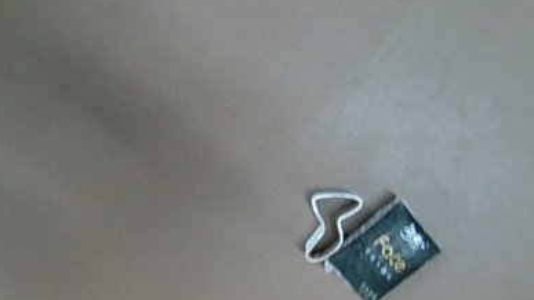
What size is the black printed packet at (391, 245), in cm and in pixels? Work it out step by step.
Real size ≈ 7.1 cm
Endpoints: (347, 281), (419, 223)
Size in the image = √((419 - 347)² + (281 - 223)²) = 92 px
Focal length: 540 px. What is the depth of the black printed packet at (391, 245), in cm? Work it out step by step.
Distance from the camera = focal length · real size / size in the image = 540 · 7.1 / 92 = 41.7 cm
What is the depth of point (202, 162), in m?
0.433
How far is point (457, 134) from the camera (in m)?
0.411
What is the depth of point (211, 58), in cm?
41.4
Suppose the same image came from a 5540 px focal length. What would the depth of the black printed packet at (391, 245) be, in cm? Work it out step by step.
Distance from the camera = focal length · real size / size in the image = 5540 · 7.1 / 92 = 427.5 cm
